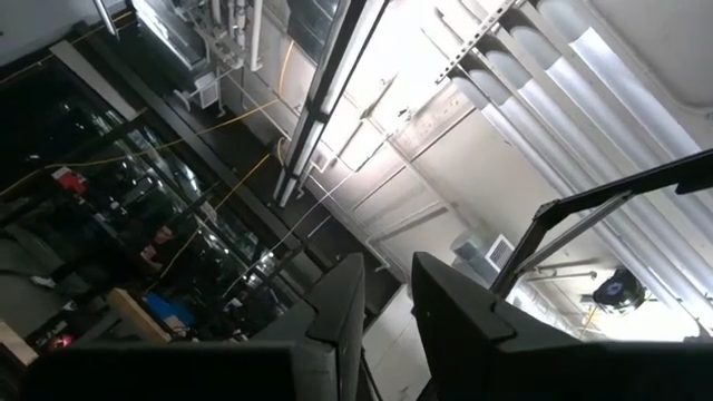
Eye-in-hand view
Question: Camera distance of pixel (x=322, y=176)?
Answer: 3.86 m

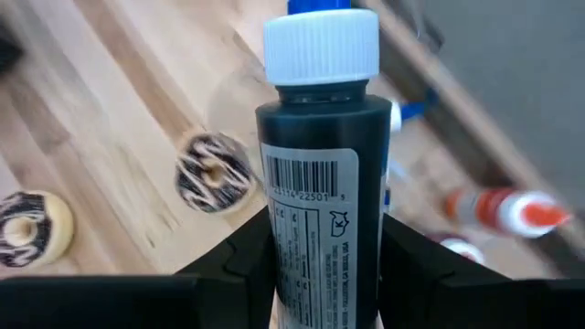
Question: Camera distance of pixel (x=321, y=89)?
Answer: 0.07 m

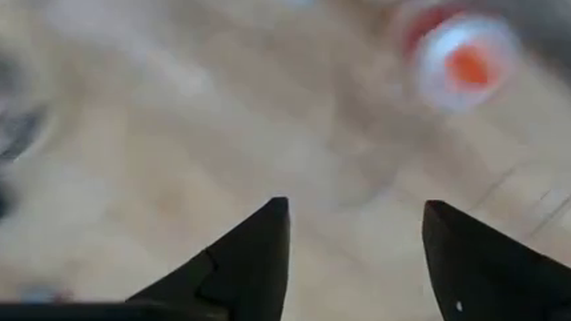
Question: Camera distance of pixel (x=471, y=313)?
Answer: 0.08 m

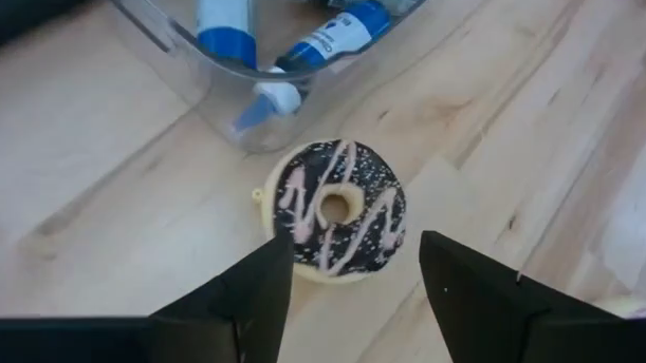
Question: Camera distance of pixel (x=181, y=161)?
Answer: 0.20 m

